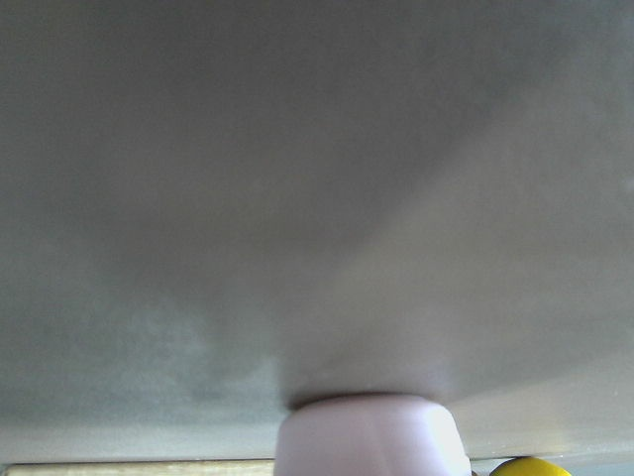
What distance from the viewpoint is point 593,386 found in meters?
0.141

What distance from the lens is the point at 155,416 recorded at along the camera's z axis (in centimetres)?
15.3

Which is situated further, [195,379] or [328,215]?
[195,379]

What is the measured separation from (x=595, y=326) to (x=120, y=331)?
0.287ft

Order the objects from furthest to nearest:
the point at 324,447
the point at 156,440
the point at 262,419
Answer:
the point at 156,440 → the point at 262,419 → the point at 324,447

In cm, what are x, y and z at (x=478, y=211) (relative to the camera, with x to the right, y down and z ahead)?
(1.7, -0.3, 5.0)

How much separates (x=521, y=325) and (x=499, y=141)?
5.6cm

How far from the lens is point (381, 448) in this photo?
12.6 centimetres

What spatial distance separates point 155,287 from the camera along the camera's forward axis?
0.207ft

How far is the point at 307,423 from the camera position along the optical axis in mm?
137

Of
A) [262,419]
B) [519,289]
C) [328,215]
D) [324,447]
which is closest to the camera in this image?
[328,215]

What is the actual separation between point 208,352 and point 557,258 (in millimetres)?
65

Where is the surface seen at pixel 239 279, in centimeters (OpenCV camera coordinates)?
(-1.1, 0.6, 6.2)

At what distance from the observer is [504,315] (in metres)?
0.080

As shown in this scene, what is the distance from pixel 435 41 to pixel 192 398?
0.123 m

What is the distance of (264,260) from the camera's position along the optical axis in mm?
57

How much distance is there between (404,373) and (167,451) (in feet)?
0.638

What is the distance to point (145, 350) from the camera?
0.290 ft

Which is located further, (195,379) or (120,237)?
(195,379)

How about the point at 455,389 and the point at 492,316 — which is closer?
the point at 492,316

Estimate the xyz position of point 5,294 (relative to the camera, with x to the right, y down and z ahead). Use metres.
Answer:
(-0.043, 0.008, 0.063)

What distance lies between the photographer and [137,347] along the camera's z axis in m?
0.086

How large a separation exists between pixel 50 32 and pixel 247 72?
0.041 feet
